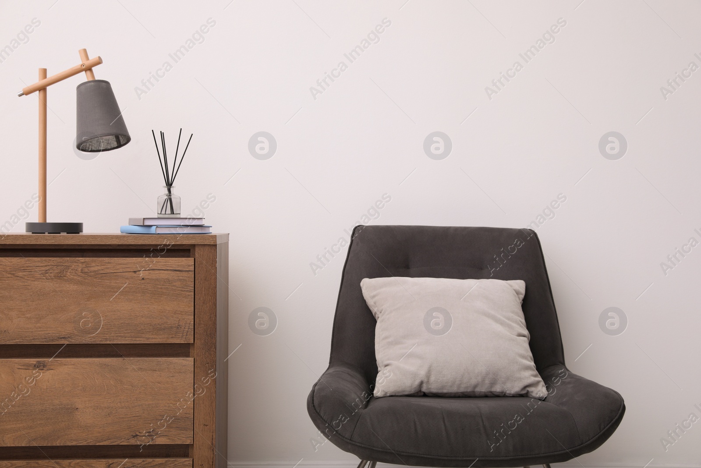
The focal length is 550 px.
Q: Measure the table lamp at (90, 128) to the beige throw pillow at (451, 337), straight line. Use metres.
A: about 0.94 m
Q: Depth estimate for the wooden lamp stand at (42, 140), please. Use metres.
A: about 1.29 m
Q: camera distance: the armchair backrest at (442, 264) less than the table lamp at (90, 128)?
A: no
Q: Which has the larger depth value, the spot at (577, 46) or the beige throw pillow at (451, 337)?
A: the spot at (577, 46)
Q: Could you estimate how far the spot at (627, 334) is from the camera in metres?
A: about 1.63 m
Q: How far away from the viewer does the spot at (617, 122) sit in metres?
A: about 1.64 m
Q: How much distance separates the camera from the spot at (387, 385) in metres?
A: about 1.22 m
Q: Give an estimate of the distance between the armchair backrest at (442, 264) and the wooden lamp stand at (42, 140). Use metres.
A: about 1.02 m
